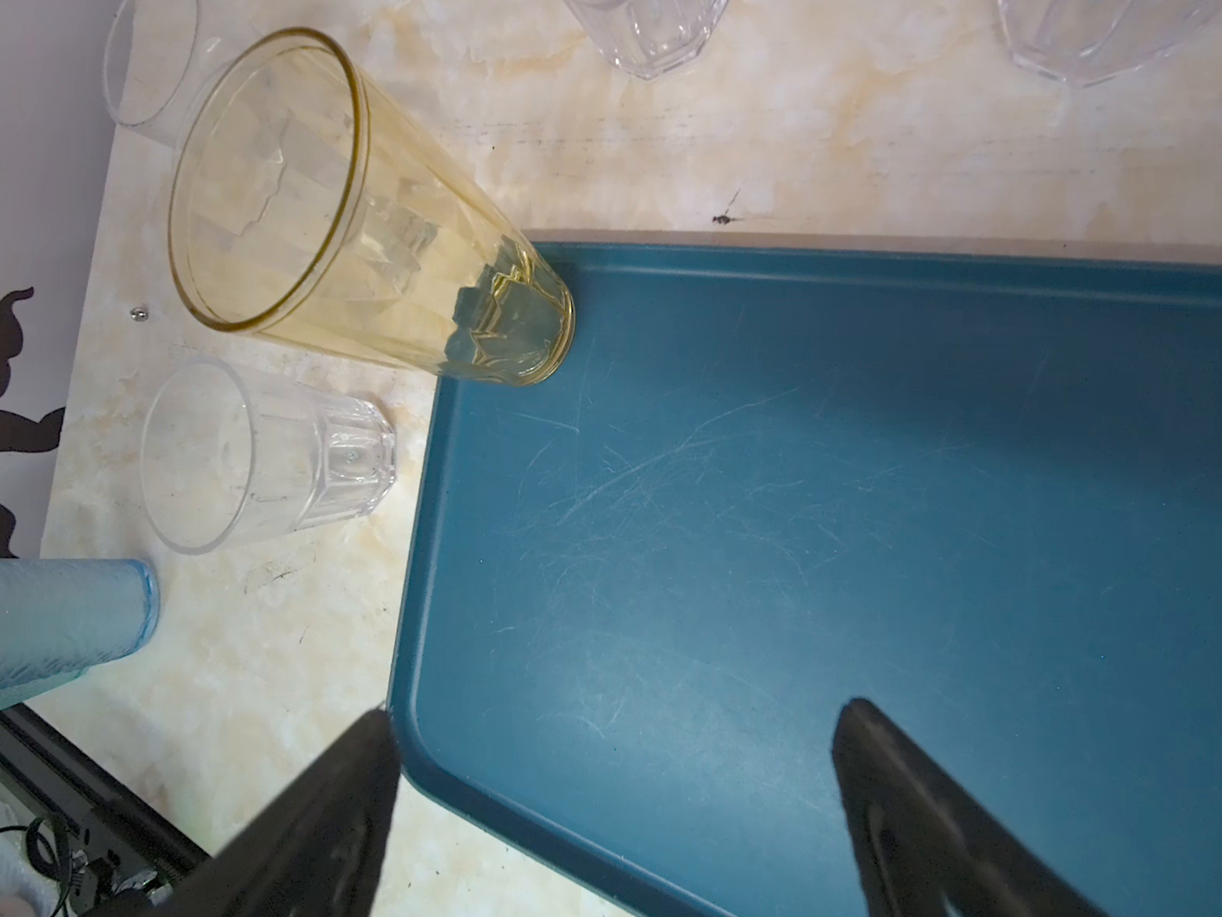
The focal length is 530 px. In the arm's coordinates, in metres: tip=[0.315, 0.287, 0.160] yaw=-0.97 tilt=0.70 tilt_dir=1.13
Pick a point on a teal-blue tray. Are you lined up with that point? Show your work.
Teal-blue tray: pixel (942, 512)
Where the gripper would land if it went straight down: (750, 610)
Error right in the picture: about 0.073 m
Error up in the picture: about 0.040 m
Picture right, in the arm's axes = (cos(yaw), sin(yaw)) = (cos(-0.97), sin(-0.97)) = (0.565, -0.825)
Picture up, in the arm's axes = (-sin(yaw), cos(yaw)) = (0.825, 0.565)
Move = error right * picture right + error up * picture up = 0.073 * (0.565, -0.825) + 0.040 * (0.825, 0.565) = (0.074, -0.038) m
Target = tip + move = (0.315, 0.287) + (0.074, -0.038) = (0.389, 0.249) m
Length of the move = sqrt(0.074^2 + (-0.038)^2) = 0.083 m
Lined up (within 0.02 m)? 0.083 >= 0.02, so no
